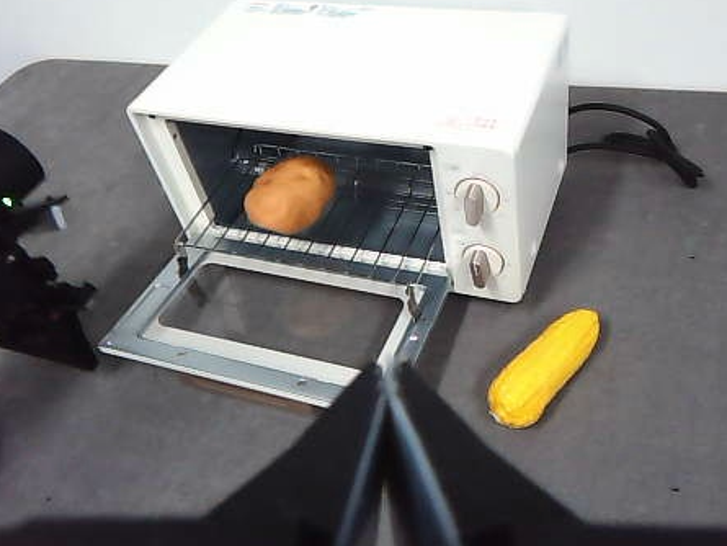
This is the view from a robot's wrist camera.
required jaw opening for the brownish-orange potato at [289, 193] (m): 0.085
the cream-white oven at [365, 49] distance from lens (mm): 680
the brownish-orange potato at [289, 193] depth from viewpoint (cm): 66.5
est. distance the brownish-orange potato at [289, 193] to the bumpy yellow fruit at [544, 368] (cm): 27.0
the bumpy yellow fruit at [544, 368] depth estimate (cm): 60.0
